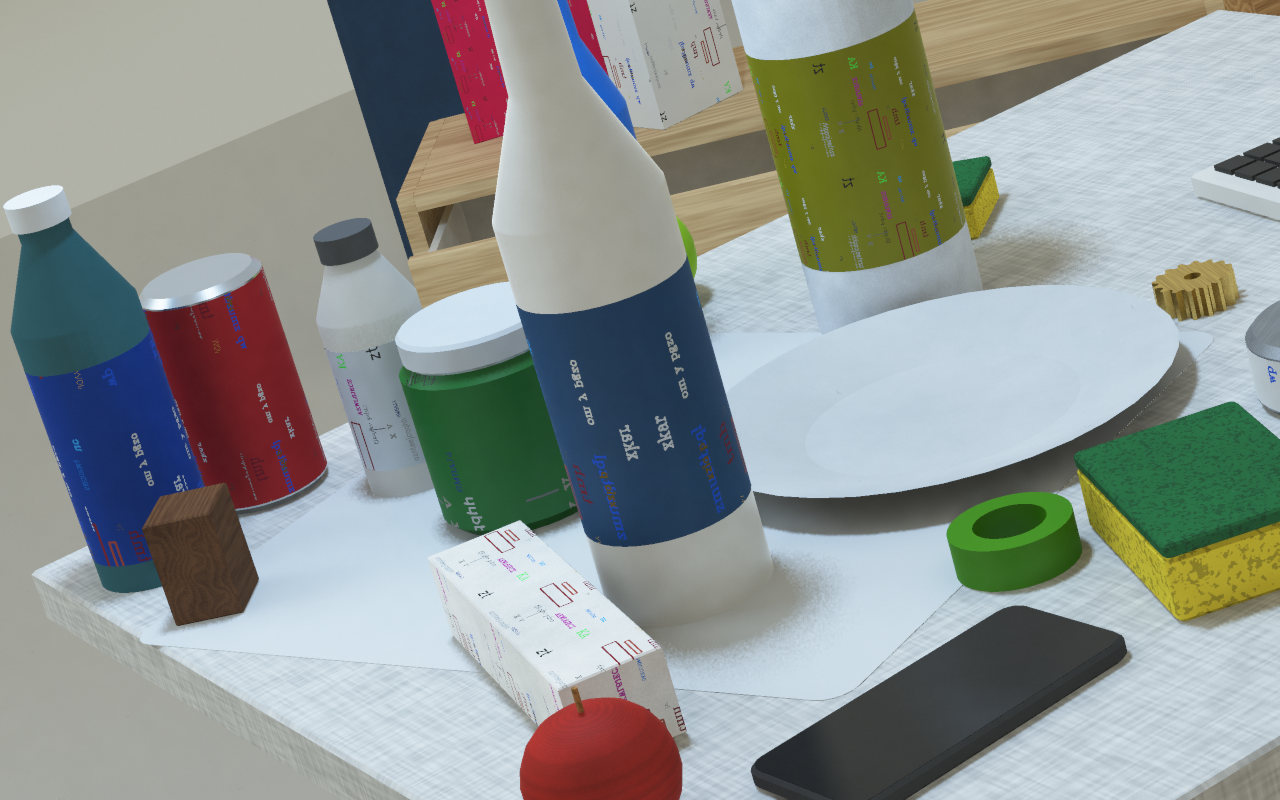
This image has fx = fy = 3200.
**Question:** Of the plate @ (947, 389) and the point at (618, 219), which lies nearer to the camera?
**Answer:** the point at (618, 219)

**Question:** From the box @ (548, 628), how far is the can @ (234, 380)? Roughly is fine.
**Answer:** 0.4 m

**Question:** I want to know how far the can @ (234, 380) is from the camera. Roughly is fine.
**Answer:** 1.6 m

**Question:** what is distance of the point at (1196, 58) to the camera
Roughly is fine.
**Answer:** 1.9 m

**Question:** What is the distance between the camera and the box @ (548, 628)? Roughly is fine.
**Answer:** 1.3 m

**Question:** How far are the point at (1196, 58) and the plate @ (947, 389) from each other? Roughly is fine.
**Answer:** 0.5 m

